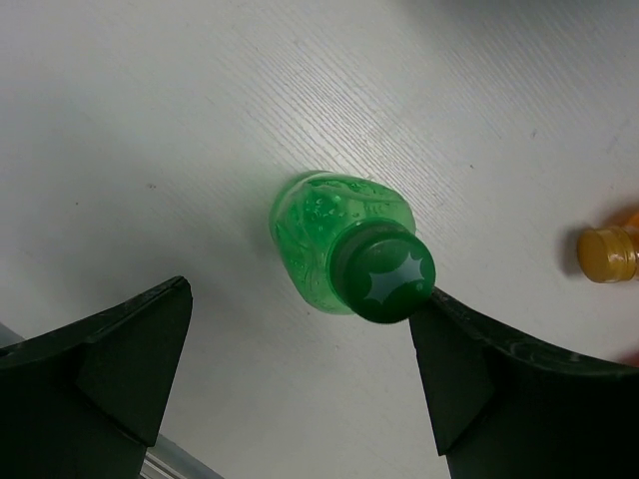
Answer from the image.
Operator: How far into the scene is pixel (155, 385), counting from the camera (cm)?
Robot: 11.8 centimeters
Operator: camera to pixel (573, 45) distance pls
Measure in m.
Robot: 0.270 meters
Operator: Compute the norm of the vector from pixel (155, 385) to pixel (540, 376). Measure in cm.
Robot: 10.3 centimeters
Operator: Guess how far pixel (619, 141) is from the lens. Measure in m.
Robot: 0.287 meters
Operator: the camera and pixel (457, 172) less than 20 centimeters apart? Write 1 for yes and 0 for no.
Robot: 0
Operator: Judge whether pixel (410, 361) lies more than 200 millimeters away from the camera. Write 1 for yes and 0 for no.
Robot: 1
